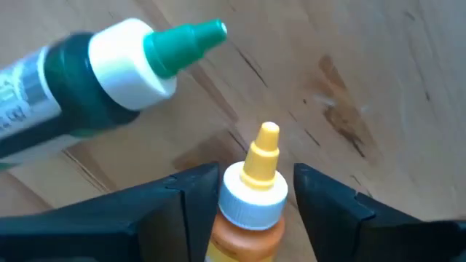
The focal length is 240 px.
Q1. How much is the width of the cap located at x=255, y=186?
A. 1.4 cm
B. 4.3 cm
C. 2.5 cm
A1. C

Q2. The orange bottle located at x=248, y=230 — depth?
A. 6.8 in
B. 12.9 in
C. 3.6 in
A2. C

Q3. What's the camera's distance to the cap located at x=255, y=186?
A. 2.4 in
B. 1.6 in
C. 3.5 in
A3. C

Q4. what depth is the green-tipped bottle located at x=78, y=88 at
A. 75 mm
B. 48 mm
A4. A

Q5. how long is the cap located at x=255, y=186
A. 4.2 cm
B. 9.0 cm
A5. A

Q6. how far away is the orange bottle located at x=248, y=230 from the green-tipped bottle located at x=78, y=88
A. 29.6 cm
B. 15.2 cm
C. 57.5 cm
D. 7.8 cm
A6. D

